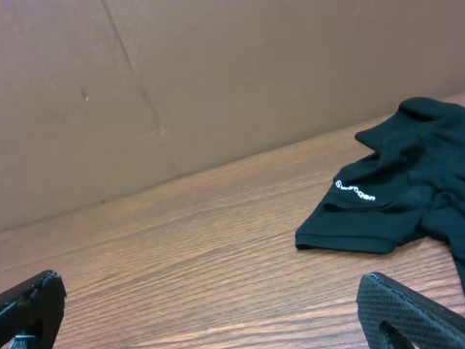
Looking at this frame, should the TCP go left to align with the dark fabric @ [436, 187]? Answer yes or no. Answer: no
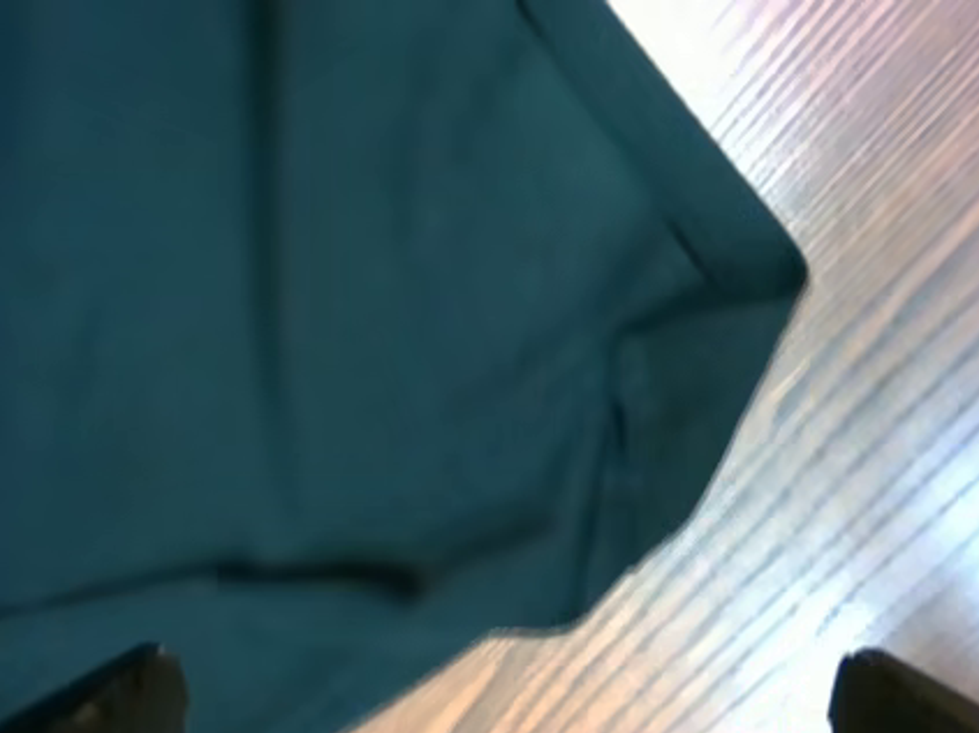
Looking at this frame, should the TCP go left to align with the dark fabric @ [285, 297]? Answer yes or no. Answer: yes
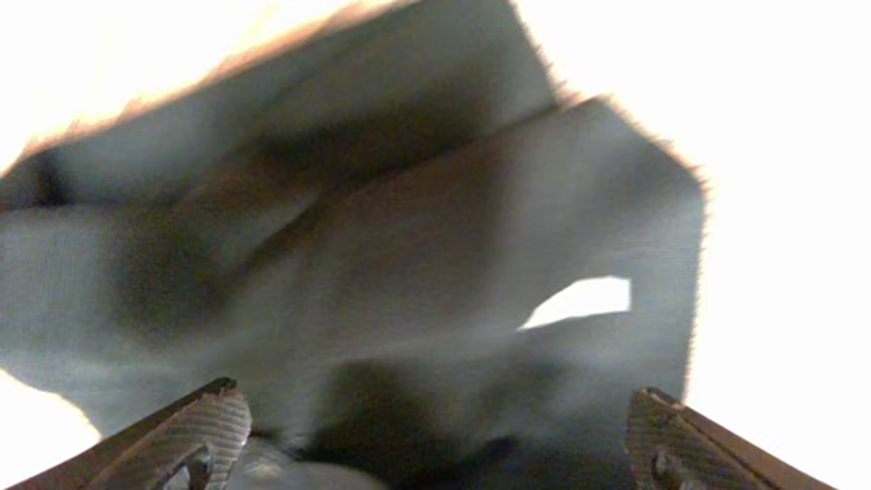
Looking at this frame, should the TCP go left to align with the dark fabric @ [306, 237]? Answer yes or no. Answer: yes
